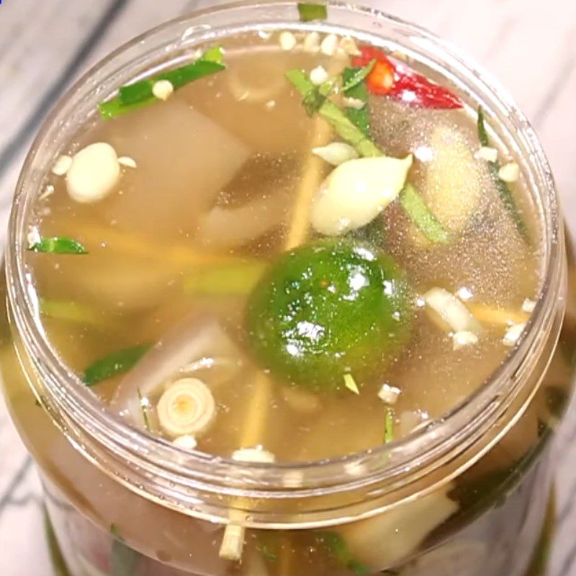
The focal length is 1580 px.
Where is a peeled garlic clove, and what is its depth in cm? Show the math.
Position in the image: (358, 193)
Endpoints: (312, 225), (411, 155)
Size in the image = √((411 − 312)² + (225 − 155)²) = 121 px
True size ≈ 2.1 cm
Depth = focal length × true size ÷ size in the image = 1580 × 2.1 ÷ 121 = 27.4 cm
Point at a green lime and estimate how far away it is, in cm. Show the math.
Position in the image: (329, 313)
Endpoints: (248, 342), (407, 284)
Size in the image = √((407 − 248)² + (342 − 284)²) = 169 px
True size ≈ 2.8 cm
Depth = focal length × true size ÷ size in the image = 1580 × 2.8 ÷ 169 = 26.2 cm
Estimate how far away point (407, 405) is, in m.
0.26
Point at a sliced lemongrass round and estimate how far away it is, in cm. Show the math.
Position in the image: (186, 408)
Endpoints: (162, 429), (209, 388)
Size in the image = √((209 − 162)² + (429 − 388)²) = 62 px
True size ≈ 1.0 cm
Depth = focal length × true size ÷ size in the image = 1580 × 1.0 ÷ 62 = 25.5 cm
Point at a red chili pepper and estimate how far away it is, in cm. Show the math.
Position in the image: (402, 82)
Endpoints: (355, 57), (461, 106)
Size in the image = √((461 − 355)² + (106 − 57)²) = 117 px
True size ≈ 2.2 cm
Depth = focal length × true size ÷ size in the image = 1580 × 2.2 ÷ 117 = 29.7 cm
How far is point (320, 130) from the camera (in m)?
0.29
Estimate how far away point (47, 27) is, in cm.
38.5
